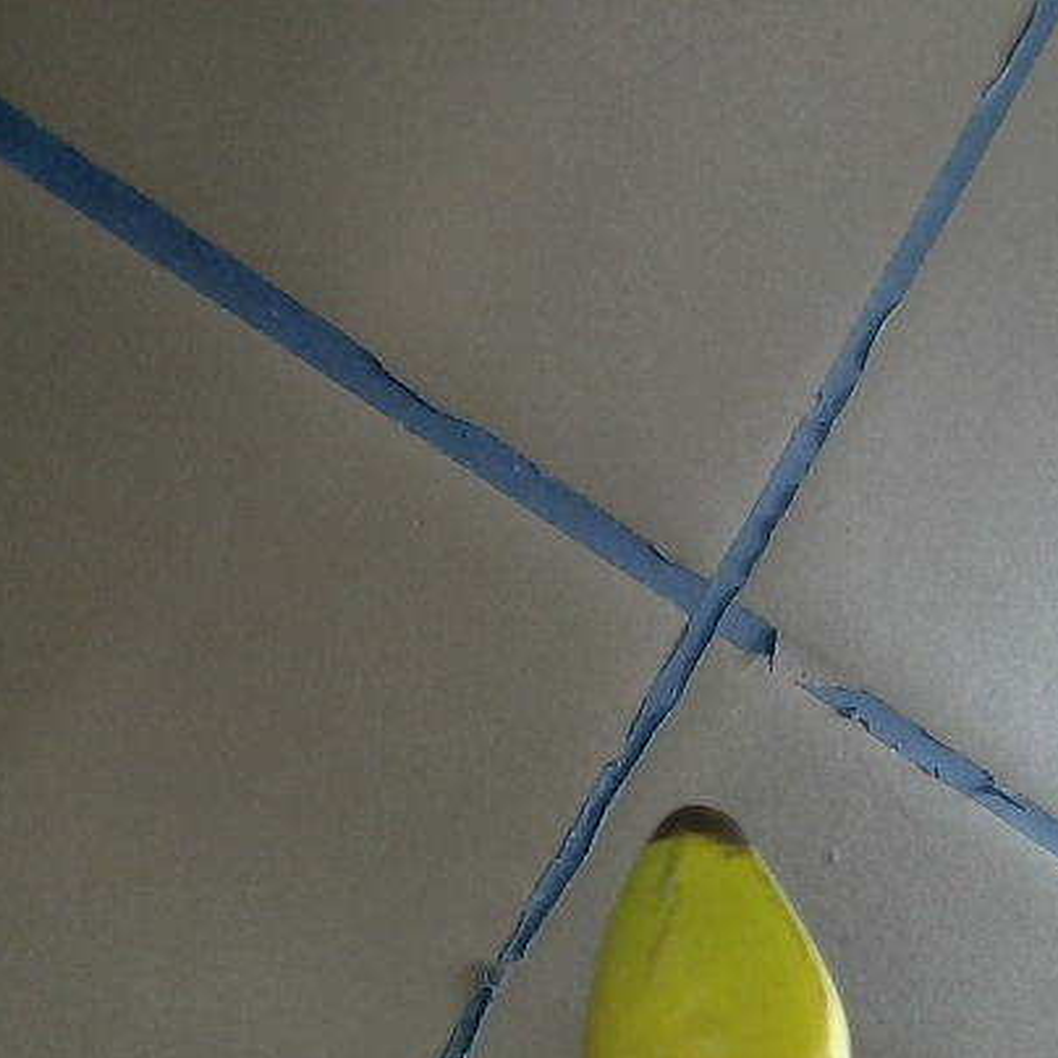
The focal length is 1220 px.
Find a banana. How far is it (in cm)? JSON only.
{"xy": [716, 1025], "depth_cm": 13.6}
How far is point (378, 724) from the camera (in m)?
0.284
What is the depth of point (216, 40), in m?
0.246
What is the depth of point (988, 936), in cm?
39.1
